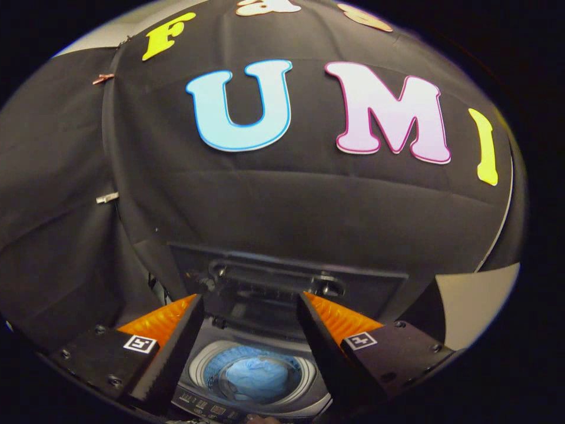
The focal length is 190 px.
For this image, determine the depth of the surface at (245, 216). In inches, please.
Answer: 23.8in.
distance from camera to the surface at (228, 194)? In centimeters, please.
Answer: 58.3cm.
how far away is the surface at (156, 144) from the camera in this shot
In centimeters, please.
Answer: 54.8cm.
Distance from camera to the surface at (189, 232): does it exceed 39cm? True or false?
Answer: True.
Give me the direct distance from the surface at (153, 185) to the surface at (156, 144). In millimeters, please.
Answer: 192mm.
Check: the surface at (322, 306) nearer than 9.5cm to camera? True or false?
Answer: False.
